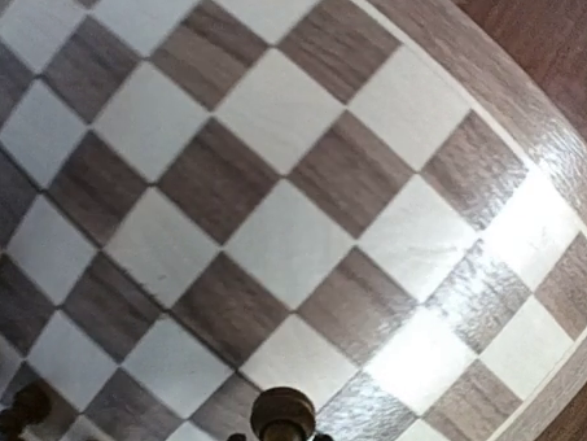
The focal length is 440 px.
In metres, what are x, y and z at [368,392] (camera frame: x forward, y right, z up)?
(0.141, 0.026, -0.059)

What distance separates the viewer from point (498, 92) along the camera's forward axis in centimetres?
13.4

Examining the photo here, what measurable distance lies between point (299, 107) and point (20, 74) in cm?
10.4

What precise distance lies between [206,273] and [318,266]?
1.41 inches

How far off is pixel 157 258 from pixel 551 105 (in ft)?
0.480

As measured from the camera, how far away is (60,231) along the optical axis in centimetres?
13.7

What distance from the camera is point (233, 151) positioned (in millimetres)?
135

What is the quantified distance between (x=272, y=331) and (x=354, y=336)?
0.027m

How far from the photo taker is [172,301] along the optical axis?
0.138m

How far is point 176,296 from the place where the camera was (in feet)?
0.454

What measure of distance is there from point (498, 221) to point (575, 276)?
41 mm

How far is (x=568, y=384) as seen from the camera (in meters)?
0.141

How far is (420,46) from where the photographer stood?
133 mm

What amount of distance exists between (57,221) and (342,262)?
98 mm

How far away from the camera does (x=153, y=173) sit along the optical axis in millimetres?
135

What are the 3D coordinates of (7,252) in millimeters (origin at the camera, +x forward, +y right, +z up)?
(138, -106, -11)

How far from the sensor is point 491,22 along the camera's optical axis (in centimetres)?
15.5

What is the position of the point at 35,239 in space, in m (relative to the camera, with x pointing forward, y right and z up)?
(0.137, -0.092, -0.006)
